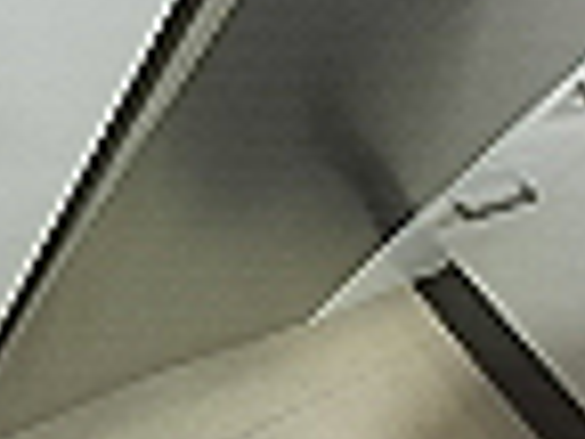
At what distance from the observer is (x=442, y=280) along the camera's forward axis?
1.57m

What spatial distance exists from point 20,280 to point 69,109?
0.625 ft

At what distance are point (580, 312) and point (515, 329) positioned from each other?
5.02 inches

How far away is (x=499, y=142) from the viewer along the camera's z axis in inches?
38.56

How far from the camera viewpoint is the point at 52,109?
377 mm

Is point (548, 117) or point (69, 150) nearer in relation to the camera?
point (69, 150)

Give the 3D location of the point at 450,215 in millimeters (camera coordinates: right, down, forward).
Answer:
(235, -6, 1169)

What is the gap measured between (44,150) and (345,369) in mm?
986

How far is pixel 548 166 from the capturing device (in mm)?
1299

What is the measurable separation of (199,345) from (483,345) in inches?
30.56

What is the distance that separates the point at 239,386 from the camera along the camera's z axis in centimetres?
114.7

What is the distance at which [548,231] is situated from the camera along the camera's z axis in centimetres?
142.6

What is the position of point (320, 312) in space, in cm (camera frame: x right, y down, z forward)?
(4.2, 14.9, 119.4)

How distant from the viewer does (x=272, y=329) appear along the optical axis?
1.10 metres

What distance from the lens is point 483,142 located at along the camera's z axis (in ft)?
3.02

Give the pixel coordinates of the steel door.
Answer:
(320,182)

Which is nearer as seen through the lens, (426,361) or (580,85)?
(580,85)
